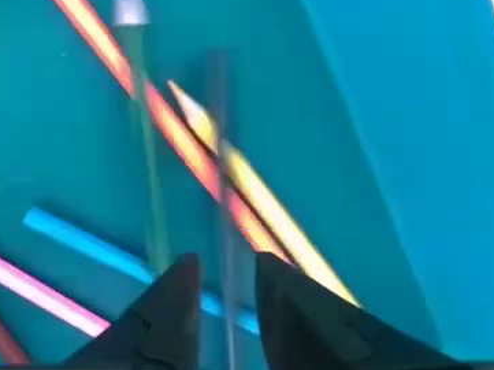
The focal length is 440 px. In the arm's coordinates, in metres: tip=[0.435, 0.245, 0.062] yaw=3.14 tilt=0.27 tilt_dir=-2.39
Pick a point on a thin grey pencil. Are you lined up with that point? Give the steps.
Thin grey pencil: at (222, 193)
Spot straight below the gripper: (187, 225)
Gap right in the picture ≈ 0.011 m
Gap up in the picture ≈ 0.013 m
Picture right, in the arm's axes = (cos(yaw), sin(yaw)) = (cos(3.14), sin(3.14)) = (-1.000, 0.002)
Picture up, in the arm's axes = (-sin(yaw), cos(yaw)) = (-0.002, -1.000)
Move = gap right * picture right + gap up * picture up = 0.011 * (-1.000, 0.002) + 0.013 * (-0.002, -1.000) = (-0.011, -0.013) m
Goal = tip + move = (0.435, 0.245) + (-0.011, -0.013) = (0.424, 0.232) m
Length of the move = sqrt((-0.011)^2 + (-0.013)^2) = 0.017 m
Lined up (within 0.02 m)? 0.017 < 0.02, so yes
